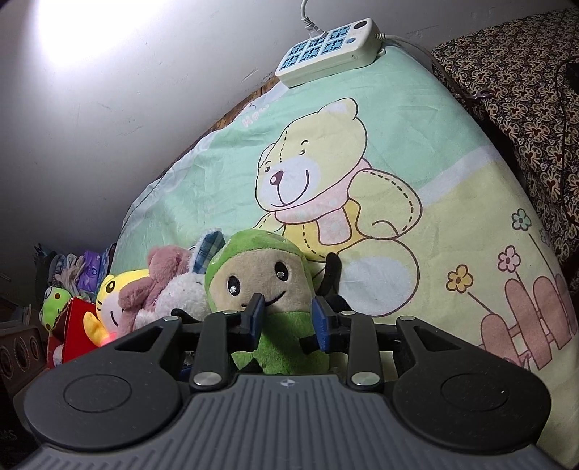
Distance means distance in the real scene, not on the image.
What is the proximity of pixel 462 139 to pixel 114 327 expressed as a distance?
40.3cm

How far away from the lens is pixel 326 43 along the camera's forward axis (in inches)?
12.66

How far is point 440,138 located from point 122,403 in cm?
25.2

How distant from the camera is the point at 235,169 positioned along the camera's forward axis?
37.6 cm

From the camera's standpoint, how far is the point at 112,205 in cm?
71.5

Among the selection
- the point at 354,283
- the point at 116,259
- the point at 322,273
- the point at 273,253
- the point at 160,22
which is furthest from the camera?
the point at 116,259

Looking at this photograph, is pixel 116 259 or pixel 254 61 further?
pixel 116 259

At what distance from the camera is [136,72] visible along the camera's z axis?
1.341ft

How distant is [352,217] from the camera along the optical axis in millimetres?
219

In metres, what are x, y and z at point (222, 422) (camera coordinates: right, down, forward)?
(-0.013, 0.037, 0.042)

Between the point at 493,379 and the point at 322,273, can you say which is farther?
the point at 322,273

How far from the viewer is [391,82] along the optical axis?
252 millimetres

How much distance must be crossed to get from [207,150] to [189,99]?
152 millimetres

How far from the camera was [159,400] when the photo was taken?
4.5 cm

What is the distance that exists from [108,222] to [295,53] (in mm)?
790

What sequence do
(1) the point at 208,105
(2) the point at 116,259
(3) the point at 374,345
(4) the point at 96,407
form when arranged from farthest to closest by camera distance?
(2) the point at 116,259 > (1) the point at 208,105 > (3) the point at 374,345 > (4) the point at 96,407

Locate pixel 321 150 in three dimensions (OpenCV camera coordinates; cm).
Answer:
(3.5, -9.0, 27.8)

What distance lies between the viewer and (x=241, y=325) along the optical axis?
0.325 ft

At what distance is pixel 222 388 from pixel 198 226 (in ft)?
1.121

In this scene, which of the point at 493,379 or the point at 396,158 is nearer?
the point at 493,379

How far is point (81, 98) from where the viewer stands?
0.415 metres

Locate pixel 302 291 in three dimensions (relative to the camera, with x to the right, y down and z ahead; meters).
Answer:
(0.007, 0.031, 0.145)

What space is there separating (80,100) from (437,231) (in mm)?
698
